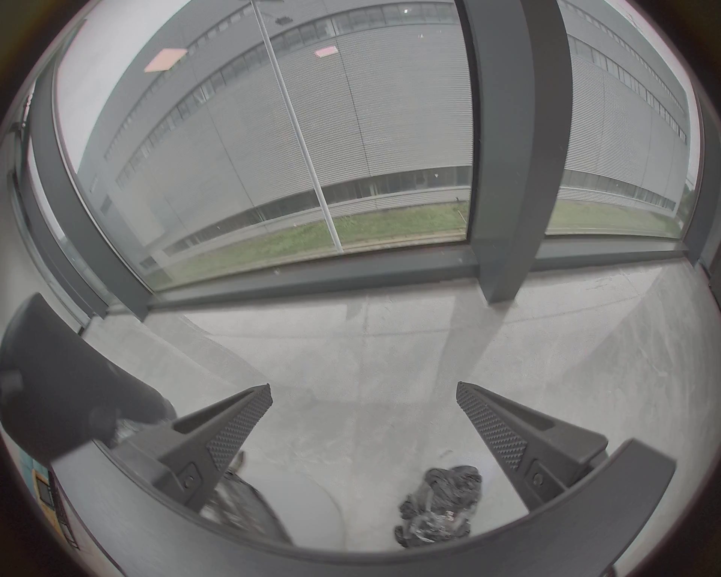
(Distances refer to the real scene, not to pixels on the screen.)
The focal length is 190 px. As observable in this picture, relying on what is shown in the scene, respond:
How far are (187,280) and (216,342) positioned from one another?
390 mm

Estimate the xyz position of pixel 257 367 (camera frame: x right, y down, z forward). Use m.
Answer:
(-0.228, 0.173, 0.386)

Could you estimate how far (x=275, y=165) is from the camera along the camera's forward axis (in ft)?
1.141

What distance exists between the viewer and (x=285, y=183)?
0.378 m

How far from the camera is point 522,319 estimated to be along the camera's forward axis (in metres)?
0.320

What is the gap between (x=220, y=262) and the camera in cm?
55.5

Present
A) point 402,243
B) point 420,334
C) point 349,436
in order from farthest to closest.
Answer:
point 402,243
point 420,334
point 349,436

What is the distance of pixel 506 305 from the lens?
1.149 ft

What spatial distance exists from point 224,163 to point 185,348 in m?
0.552

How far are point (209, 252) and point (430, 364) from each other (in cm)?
69.0

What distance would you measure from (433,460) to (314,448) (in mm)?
185

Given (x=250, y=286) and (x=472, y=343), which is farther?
(x=250, y=286)

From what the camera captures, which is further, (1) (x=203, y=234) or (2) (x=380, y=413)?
(1) (x=203, y=234)

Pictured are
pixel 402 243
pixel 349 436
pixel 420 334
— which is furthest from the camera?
pixel 402 243

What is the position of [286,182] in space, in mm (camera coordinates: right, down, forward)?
(-160, -232, 376)

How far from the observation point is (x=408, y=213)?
16.21 inches

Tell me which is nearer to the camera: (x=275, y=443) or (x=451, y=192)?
(x=275, y=443)

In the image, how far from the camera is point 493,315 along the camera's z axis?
1.131ft

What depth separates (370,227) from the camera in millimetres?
444

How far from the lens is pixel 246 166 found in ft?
1.135

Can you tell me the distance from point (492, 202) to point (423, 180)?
0.143 m

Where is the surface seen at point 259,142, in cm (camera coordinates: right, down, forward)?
(-20.6, -29.9, 31.2)

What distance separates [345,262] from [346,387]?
29.2 centimetres
